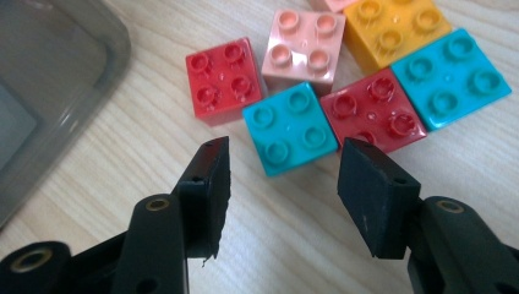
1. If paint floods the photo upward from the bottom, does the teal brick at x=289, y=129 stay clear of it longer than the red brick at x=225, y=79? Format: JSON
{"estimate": "no"}
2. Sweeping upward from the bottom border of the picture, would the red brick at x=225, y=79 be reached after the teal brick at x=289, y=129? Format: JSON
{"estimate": "yes"}
